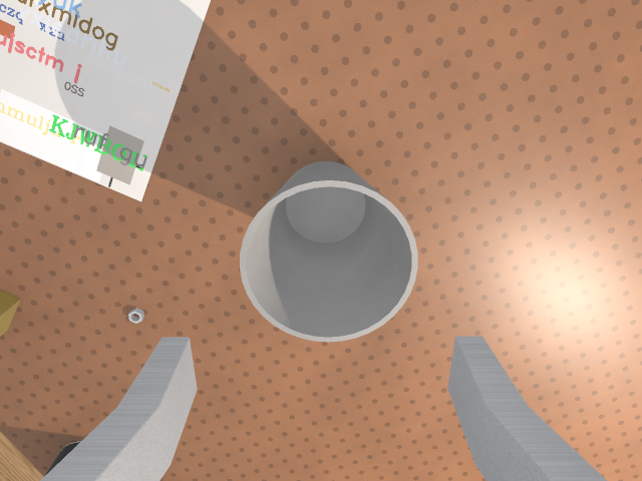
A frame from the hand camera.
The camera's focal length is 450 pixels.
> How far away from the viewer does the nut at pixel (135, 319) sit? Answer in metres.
Its depth is about 0.344 m.
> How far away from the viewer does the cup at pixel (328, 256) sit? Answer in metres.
Its depth is about 0.305 m.
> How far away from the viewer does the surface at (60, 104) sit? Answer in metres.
Its depth is about 0.287 m.
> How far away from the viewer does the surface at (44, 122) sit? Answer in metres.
Its depth is about 0.291 m.
